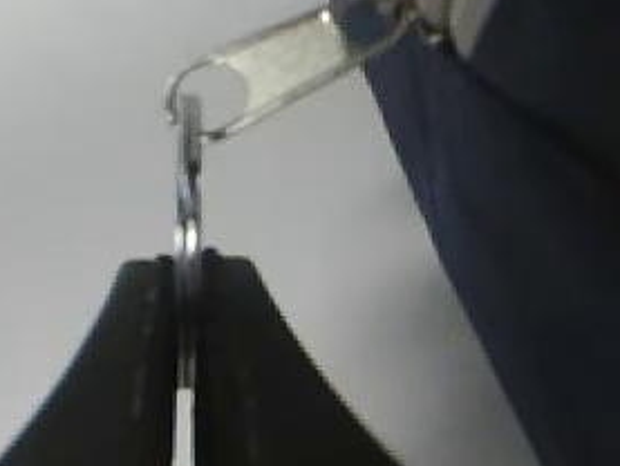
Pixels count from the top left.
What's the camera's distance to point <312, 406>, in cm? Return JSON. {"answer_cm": 9.0}
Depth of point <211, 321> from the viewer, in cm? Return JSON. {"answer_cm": 10.1}
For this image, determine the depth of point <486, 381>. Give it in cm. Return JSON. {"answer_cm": 20.8}
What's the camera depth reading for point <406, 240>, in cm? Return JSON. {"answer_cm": 21.2}
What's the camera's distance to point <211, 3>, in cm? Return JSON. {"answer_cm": 22.3}
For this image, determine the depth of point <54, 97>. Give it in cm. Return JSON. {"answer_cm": 22.2}
